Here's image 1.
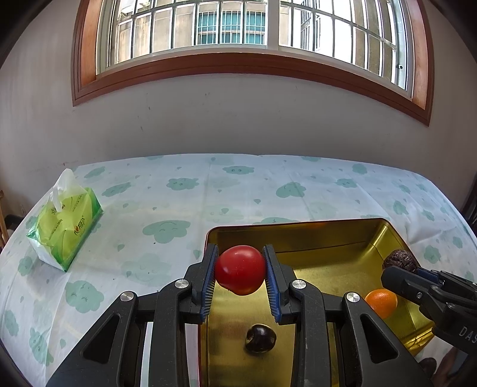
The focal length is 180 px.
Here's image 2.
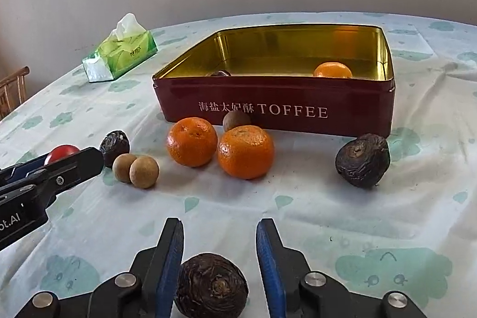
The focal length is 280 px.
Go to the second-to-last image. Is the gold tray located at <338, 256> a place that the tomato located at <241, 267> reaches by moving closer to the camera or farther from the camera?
farther

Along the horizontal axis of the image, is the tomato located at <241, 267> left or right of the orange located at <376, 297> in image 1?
left

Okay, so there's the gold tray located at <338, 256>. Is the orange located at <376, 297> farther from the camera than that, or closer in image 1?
closer

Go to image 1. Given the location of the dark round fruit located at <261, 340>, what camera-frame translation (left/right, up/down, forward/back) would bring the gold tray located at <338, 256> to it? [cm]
11.3 centimeters to the left, then 3.9 centimeters down, then 9.3 centimeters back

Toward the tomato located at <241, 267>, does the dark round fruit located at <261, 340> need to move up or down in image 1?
up

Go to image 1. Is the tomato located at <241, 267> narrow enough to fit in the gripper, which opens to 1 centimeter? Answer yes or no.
no

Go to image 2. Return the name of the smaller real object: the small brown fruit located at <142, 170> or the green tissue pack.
the small brown fruit

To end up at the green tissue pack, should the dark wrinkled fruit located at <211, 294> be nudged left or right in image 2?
left

